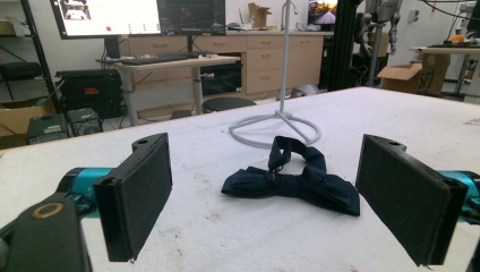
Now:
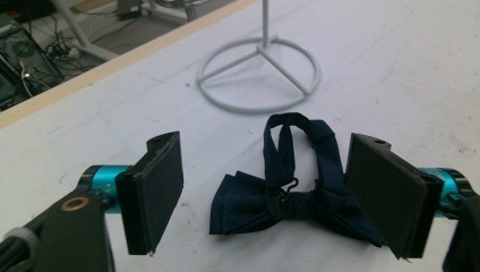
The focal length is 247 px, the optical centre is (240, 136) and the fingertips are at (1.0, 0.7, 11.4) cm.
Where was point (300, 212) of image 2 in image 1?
[291, 185]
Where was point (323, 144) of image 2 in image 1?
[313, 161]
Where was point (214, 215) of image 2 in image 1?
[226, 182]
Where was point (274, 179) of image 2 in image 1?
[273, 161]
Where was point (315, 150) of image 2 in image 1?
[307, 164]
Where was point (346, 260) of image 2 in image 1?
[324, 219]
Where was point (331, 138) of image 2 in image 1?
[320, 157]
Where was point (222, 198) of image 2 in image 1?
[234, 175]
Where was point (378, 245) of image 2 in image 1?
[356, 214]
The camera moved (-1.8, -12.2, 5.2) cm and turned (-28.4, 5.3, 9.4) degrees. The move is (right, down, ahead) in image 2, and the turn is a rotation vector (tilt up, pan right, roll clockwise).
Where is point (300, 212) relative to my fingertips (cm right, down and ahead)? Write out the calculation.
Match in image 1: (291, 185)
Lens distortion: small
With the camera's turn undone = (291, 185) rotated by (28.4, -5.3, -9.4) degrees = (266, 53)
Parallax in y = 53 - 212 = -159 px
Pixels from centre = 53 - 136 = -83 px
Depth = (focal length · move down - pixels from centre · move ahead) / parallax = (247 · (-12.2) - (-83) · 5.2) / (-159) = (-3013.4 - (-431.6)) / (-159) = -2581.8 / (-159) = 16.2 cm
Right of the camera = (x - centre x) · depth / focal length = (300 - 240) · 16.2 / 247 = 3.9 cm
Down from the camera = (y - centre y) · depth / focal length = (212 - 136) · 16.2 / 247 = 5.0 cm
From the fingertips = (right, down, depth) - fingertips = (3.9, 5.0, 16.2) - (1.0, 0.7, 11.4) = (2.9, 4.3, 4.8) cm
Between the fingers? no
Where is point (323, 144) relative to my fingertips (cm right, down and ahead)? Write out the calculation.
Match in image 1: (313, 161)
Lens distortion: small
With the camera's turn undone = (313, 161) rotated by (28.4, -5.3, -9.4) degrees = (286, 23)
Parallax in y = 23 - 144 = -121 px
Pixels from centre = 23 - 136 = -113 px
Depth = (focal length · move down - pixels from centre · move ahead) / parallax = (247 · (-12.2) - (-113) · 5.2) / (-121) = (-3013.4 - (-587.6)) / (-121) = -2425.8 / (-121) = 20.0 cm
Right of the camera = (x - centre x) · depth / focal length = (323 - 240) · 20.0 / 247 = 6.7 cm
Down from the camera = (y - centre y) · depth / focal length = (144 - 136) · 20.0 / 247 = 0.6 cm
From the fingertips = (right, down, depth) - fingertips = (6.7, 0.6, 20.0) - (1.0, 0.7, 11.4) = (5.7, -0.1, 8.6) cm
Between the fingers? no
